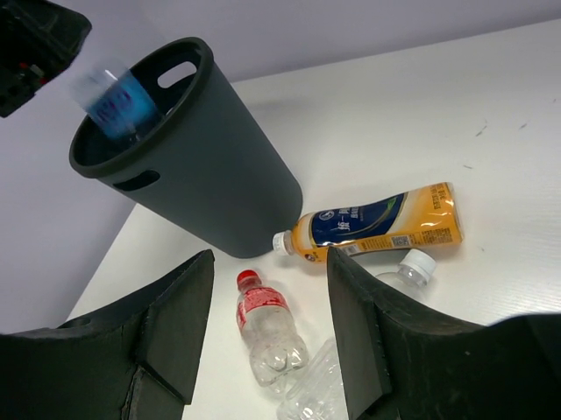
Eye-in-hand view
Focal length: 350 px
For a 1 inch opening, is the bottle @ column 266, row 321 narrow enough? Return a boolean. false
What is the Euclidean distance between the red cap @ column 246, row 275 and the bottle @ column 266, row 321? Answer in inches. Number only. 3.8
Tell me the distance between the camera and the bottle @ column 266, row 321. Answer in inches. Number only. 14.5
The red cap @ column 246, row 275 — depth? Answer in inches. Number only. 17.8
